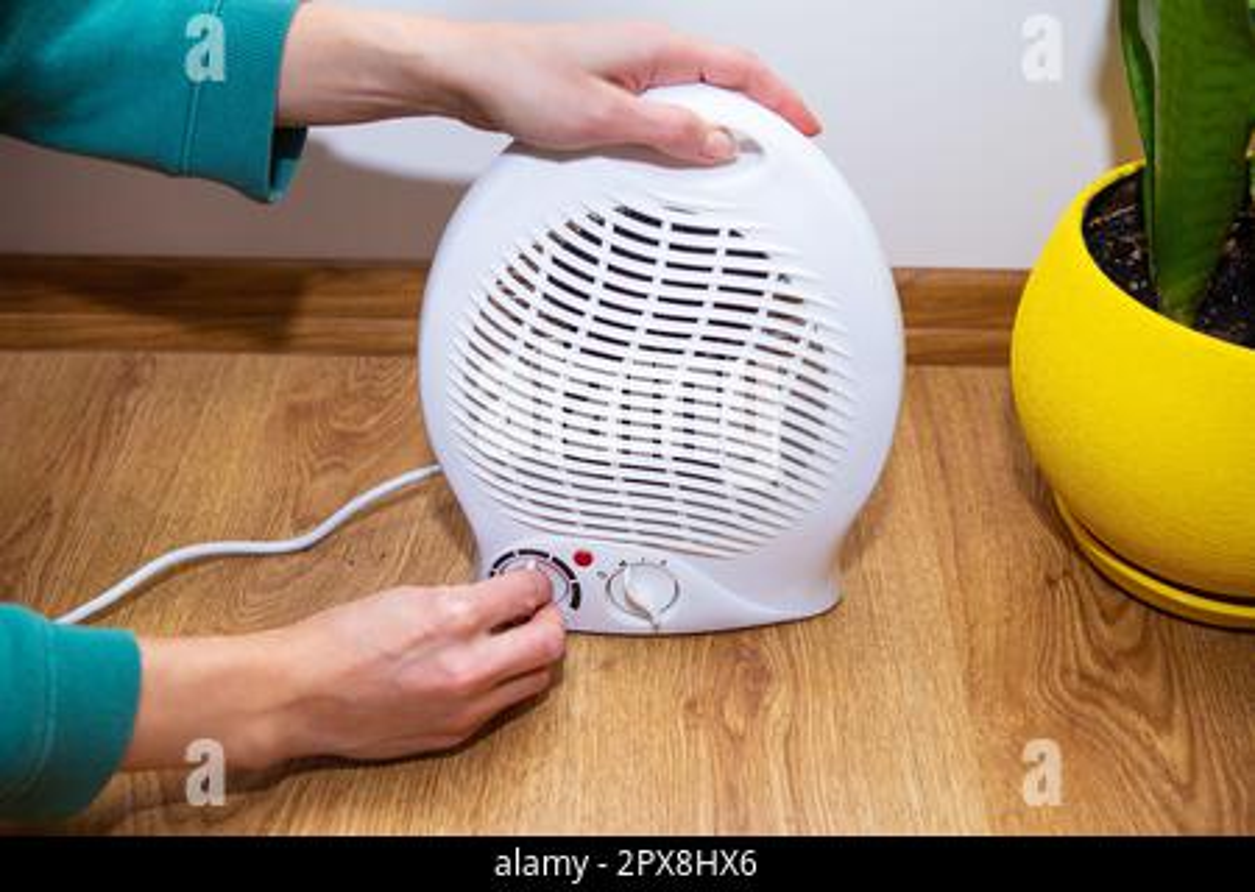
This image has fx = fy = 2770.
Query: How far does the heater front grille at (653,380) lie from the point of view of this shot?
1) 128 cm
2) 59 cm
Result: 1)
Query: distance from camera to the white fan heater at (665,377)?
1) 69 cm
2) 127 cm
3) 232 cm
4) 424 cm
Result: 2)
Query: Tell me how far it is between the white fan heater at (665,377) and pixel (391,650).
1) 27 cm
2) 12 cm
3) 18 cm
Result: 3)
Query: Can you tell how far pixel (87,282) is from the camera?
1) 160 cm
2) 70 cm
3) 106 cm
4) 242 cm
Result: 1)
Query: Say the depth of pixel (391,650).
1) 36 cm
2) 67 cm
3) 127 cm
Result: 3)
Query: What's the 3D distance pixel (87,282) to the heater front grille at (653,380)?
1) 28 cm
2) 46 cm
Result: 2)
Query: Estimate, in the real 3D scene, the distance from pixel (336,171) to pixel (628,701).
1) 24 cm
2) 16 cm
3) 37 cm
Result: 3)
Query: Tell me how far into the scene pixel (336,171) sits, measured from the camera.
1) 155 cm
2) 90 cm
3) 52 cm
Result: 1)
